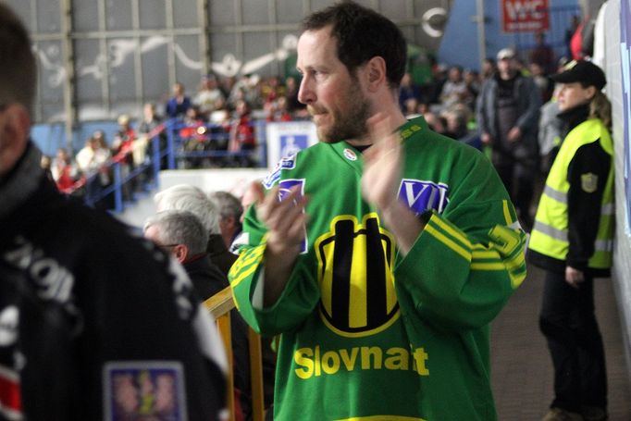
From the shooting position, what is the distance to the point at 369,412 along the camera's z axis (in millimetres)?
2746

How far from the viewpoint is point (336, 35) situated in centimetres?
286

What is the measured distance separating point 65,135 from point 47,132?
1.64 feet

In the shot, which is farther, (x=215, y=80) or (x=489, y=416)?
(x=215, y=80)

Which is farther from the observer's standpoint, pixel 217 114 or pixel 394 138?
pixel 217 114

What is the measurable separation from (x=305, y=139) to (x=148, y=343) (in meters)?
15.2

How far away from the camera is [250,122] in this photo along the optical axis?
70.2 feet

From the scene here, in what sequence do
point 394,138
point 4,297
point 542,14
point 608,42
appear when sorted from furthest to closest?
point 542,14, point 608,42, point 394,138, point 4,297

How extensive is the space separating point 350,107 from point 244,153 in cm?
1824

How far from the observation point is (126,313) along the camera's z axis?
1.44m

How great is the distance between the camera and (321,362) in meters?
2.79

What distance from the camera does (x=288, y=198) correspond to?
98.3 inches

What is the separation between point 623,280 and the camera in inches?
245

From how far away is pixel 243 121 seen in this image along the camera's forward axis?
2116 cm

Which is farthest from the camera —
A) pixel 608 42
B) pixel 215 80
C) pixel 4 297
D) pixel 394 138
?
pixel 215 80

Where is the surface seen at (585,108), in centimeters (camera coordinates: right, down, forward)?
(143, -54, 639)

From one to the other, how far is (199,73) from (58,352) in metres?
29.9

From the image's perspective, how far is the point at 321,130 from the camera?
111 inches

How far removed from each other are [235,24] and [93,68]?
3.96 m

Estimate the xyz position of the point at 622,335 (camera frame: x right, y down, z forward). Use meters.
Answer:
(2.23, 0.91, 8.77)

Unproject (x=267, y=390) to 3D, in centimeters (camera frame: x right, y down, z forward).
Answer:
(-19, 71, 479)

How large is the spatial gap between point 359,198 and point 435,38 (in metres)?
27.6

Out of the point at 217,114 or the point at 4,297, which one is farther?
the point at 217,114
